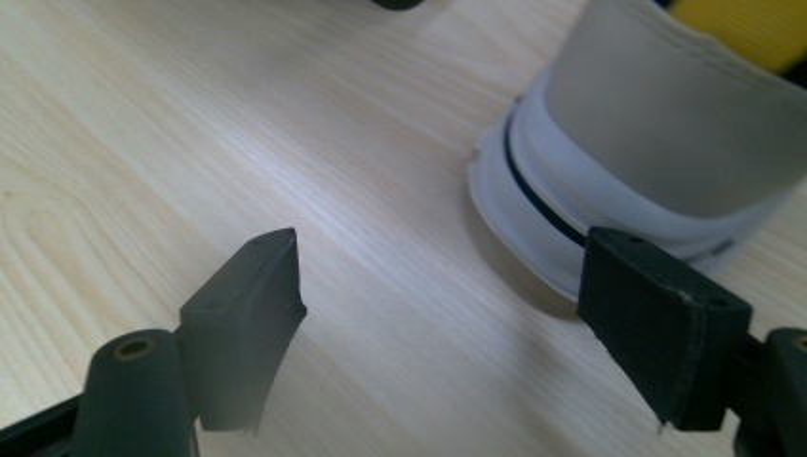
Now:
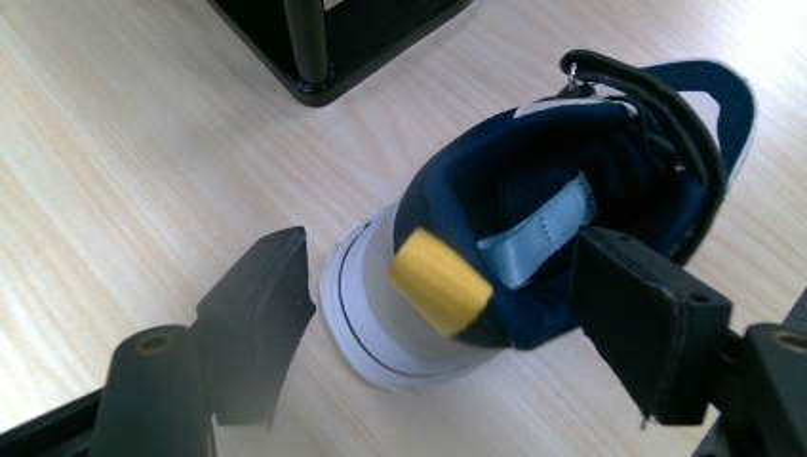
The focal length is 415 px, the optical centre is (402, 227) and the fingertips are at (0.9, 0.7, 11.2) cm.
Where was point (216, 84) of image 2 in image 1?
[287, 6]
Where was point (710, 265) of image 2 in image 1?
out of view
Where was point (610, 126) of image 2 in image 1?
out of view
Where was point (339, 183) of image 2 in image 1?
[450, 76]
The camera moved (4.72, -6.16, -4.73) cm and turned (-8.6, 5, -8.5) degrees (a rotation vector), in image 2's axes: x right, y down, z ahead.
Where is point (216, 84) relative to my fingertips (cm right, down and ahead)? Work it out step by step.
Match in image 1: (287, 6)
Lens distortion: small
Corrected for the turn = (287, 6) rotated by (8.6, -5, 8.5) degrees = (277, -109)
Disparity in y = -109 - 84 = -193 px
Pixels from centre = -109 - 227 = -336 px
Depth = (focal length × move down - pixels from centre × move ahead) / disparity = (415 × (-6.16) - (-336) × (-4.73)) / (-193) = (-2556.4 - 1589.28) / (-193) = -4145.68 / (-193) = 21.5 cm
Right of the camera ≈ -9.8 cm
Down from the camera ≈ -7.5 cm
Offset = (right, down, depth) - fingertips = (-9.8, -7.5, 21.5) - (0.9, 0.7, 11.2) = (-10.7, -8.2, 10.3) cm
Between the fingers? no
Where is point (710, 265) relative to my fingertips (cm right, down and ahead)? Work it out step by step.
Match in image 1: out of view, so can't triangulate
Estimated depth ≈ 21.2 cm
Right of the camera ≈ 15.9 cm
Down from the camera ≈ 1.9 cm
Offset = (right, down, depth) - fingertips = (15.9, 1.9, 21.2) - (0.9, 0.7, 11.2) = (15.0, 1.2, 10.0) cm
Between the fingers? no
